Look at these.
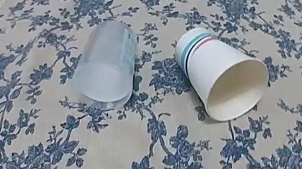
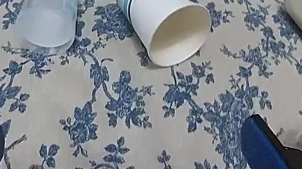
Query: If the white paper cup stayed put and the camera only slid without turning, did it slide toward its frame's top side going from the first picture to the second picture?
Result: no
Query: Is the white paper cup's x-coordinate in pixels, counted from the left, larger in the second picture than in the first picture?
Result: no
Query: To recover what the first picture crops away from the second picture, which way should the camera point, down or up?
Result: down
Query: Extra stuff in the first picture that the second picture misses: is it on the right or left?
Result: left
